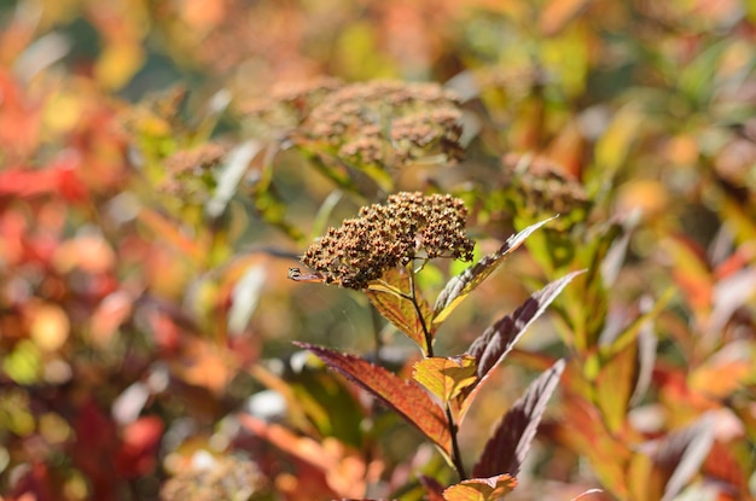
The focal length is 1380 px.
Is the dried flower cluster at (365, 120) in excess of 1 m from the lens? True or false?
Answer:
False.
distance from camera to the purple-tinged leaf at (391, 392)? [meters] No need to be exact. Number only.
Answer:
0.42
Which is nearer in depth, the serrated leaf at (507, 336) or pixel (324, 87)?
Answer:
serrated leaf at (507, 336)
